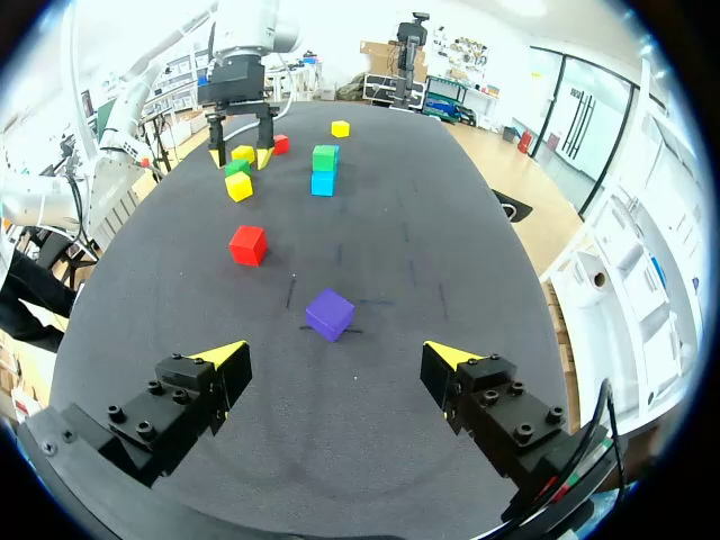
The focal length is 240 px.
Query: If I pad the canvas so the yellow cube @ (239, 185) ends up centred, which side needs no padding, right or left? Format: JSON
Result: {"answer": "right"}
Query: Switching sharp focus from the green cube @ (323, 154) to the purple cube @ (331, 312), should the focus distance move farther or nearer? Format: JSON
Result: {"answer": "nearer"}
